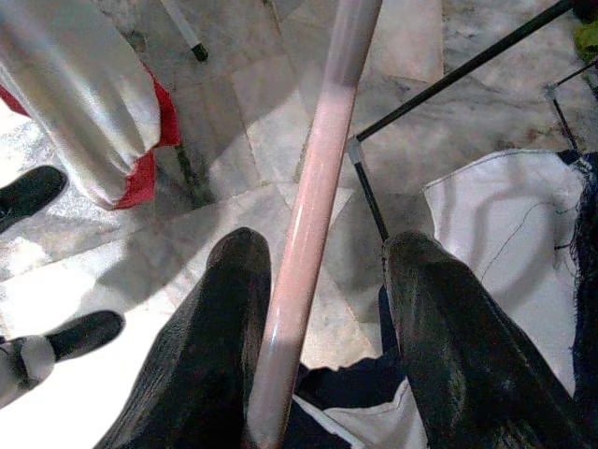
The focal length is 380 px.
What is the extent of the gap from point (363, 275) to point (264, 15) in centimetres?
57.2

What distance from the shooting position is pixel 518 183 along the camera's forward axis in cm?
20.5

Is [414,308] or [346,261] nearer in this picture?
[414,308]

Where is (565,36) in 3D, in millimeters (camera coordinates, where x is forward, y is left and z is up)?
(915, -648, 459)

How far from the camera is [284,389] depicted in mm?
70

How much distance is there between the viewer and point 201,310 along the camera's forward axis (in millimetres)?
66

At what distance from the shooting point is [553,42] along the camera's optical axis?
0.908 metres

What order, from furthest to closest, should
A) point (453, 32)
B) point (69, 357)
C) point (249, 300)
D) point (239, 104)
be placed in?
point (453, 32) > point (239, 104) > point (69, 357) > point (249, 300)

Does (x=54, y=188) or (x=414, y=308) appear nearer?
(x=414, y=308)

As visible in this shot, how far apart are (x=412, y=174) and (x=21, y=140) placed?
0.740 m

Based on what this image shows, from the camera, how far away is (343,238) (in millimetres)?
752

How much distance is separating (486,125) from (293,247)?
914mm

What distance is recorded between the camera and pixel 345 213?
0.759 m

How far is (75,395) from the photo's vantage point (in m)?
0.626

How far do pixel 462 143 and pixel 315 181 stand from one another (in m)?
0.852

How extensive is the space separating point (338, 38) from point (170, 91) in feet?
2.376

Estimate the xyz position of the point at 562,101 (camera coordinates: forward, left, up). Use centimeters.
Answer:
(88.7, -62.1, 29.0)

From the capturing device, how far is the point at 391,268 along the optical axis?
0.092 meters

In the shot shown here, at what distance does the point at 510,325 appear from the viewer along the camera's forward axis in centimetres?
6.3

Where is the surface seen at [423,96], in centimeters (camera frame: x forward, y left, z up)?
(59.5, -19.6, 20.1)

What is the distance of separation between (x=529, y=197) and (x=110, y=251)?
654 millimetres

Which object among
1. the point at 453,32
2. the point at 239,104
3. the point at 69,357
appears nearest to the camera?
the point at 69,357
